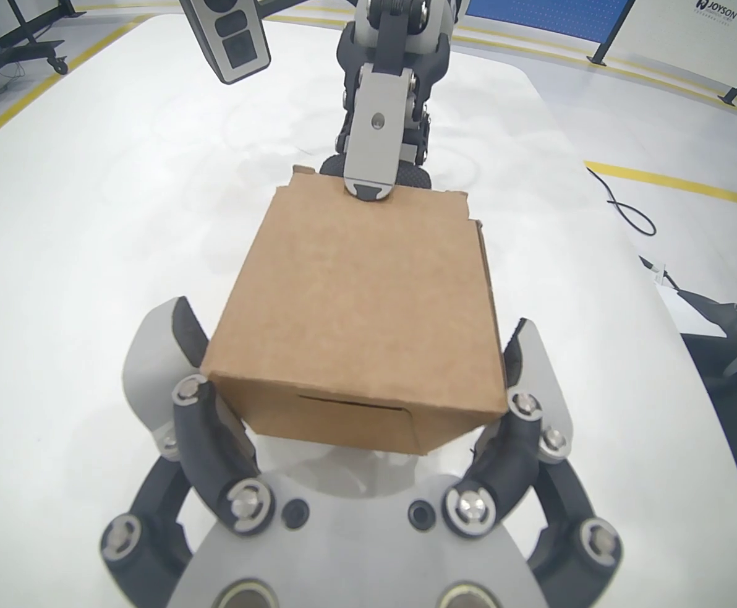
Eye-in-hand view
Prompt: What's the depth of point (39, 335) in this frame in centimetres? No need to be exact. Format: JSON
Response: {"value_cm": 15}

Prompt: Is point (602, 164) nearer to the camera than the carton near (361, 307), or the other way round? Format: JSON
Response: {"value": "carton near (361, 307)"}

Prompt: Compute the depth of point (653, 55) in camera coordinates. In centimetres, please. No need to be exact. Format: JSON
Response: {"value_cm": 242}

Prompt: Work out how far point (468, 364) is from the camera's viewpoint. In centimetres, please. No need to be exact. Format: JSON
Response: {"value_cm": 8}

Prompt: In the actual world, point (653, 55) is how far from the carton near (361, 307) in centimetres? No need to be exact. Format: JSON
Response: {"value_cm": 414}

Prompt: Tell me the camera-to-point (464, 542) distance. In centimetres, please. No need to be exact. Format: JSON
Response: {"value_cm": 5}

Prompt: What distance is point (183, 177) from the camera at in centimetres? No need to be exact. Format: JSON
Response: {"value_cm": 23}

